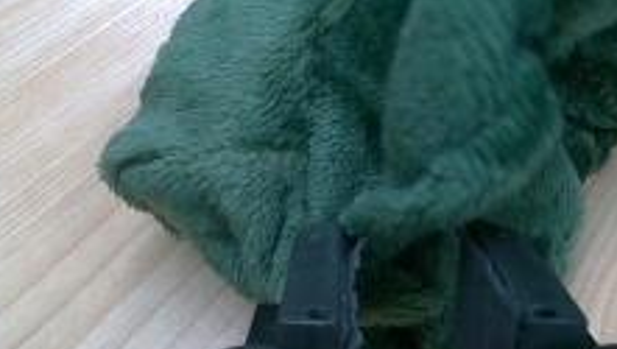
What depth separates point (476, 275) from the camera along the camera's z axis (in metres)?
0.087

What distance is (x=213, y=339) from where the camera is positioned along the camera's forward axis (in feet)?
0.485

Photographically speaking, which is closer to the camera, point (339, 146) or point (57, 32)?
point (339, 146)

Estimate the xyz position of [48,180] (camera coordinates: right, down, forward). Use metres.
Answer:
(-0.073, 0.002, 0.175)

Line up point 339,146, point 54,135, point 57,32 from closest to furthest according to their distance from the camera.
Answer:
point 339,146 < point 54,135 < point 57,32

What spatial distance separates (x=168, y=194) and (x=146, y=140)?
1.2cm

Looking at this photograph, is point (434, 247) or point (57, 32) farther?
point (57, 32)

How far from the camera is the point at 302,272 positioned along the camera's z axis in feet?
0.275

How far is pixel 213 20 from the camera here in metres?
0.139

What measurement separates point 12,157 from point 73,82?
0.098 feet

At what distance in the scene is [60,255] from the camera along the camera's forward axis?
0.162 meters

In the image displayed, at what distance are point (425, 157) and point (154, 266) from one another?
9.4cm

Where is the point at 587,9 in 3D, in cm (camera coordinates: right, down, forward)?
(4.3, -2.5, 9.4)

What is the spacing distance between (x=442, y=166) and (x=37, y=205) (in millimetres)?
126

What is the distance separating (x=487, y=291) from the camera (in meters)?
0.082

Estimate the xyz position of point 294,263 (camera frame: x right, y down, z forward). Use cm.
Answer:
(-0.2, 1.3, 8.6)

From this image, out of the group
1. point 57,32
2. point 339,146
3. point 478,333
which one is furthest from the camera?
point 57,32

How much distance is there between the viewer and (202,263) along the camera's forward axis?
0.158 metres

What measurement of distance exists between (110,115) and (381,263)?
0.118 m

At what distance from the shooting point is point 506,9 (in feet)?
0.280

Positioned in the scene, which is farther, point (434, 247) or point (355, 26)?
point (355, 26)

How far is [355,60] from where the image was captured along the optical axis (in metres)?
0.127

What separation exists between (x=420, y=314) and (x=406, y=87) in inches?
1.43
